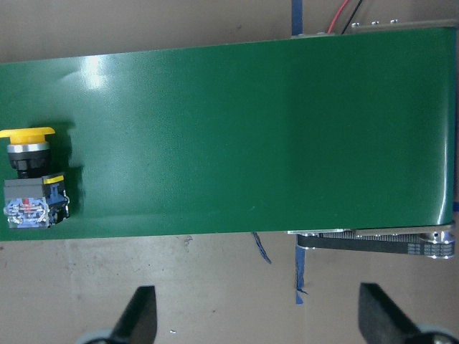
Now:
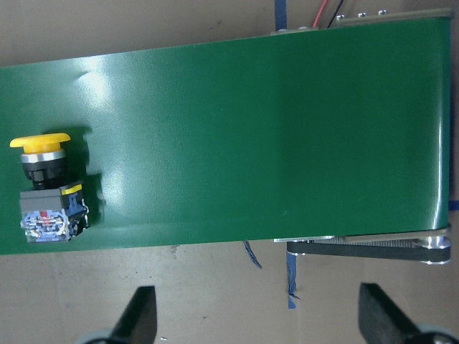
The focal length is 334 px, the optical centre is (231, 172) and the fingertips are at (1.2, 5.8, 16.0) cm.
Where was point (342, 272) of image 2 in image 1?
[349, 268]
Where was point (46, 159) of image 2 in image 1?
[30, 150]
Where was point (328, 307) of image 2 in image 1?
[335, 303]
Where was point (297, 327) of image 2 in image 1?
[304, 322]
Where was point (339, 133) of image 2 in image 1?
[346, 133]
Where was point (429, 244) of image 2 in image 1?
[434, 239]
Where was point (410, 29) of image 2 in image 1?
[419, 38]
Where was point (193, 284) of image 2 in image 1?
[204, 278]
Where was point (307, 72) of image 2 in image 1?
[319, 76]
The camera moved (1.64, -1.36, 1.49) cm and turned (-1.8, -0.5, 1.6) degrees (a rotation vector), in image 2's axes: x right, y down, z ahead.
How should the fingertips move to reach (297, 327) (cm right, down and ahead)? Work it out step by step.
Match in image 1: (304, 322)
Lens distortion: small
Without the rotation = (304, 322) rotated by (1.8, 0.5, -1.6) degrees = (310, 308)
Shift in y = 308 - 327 = -19 px
Pixels from centre = 308 - 172 = 136 px
Depth = (focal length * move down - pixels from centre * move ahead) / shift = (334 * (-1.36) - 136 * 1.49) / (-19) = (-454.24 - 202.64) / (-19) = -656.88 / (-19) = 34.6 cm
Right of the camera = (x - centre x) * depth / focal length = (297 - 231) * 34.6 / 334 = 6.8 cm
Down from the camera = (y - centre y) * depth / focal length = (327 - 172) * 34.6 / 334 = 16.1 cm
Offset = (right, down, depth) - fingertips = (6.8, 16.1, 34.6) - (1.2, 5.8, 16.0) = (5.6, 10.3, 18.6) cm
Between the fingers? no
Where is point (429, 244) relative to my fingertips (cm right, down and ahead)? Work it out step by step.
Match in image 1: (434, 239)
Lens distortion: small
Without the rotation = (434, 239) rotated by (1.8, 0.5, -1.6) degrees = (439, 223)
Shift in y = 223 - 244 = -21 px
Pixels from centre = 223 - 172 = 51 px
Depth = (focal length * move down - pixels from centre * move ahead) / shift = (334 * (-1.36) - 51 * 1.49) / (-21) = (-454.24 - 75.99) / (-21) = -530.23 / (-21) = 25.2 cm
Right of the camera = (x - centre x) * depth / focal length = (429 - 231) * 25.2 / 334 = 14.9 cm
Down from the camera = (y - centre y) * depth / focal length = (244 - 172) * 25.2 / 334 = 5.4 cm
Offset = (right, down, depth) - fingertips = (14.9, 5.4, 25.2) - (1.2, 5.8, 16.0) = (13.7, -0.4, 9.2) cm
Between the fingers? no
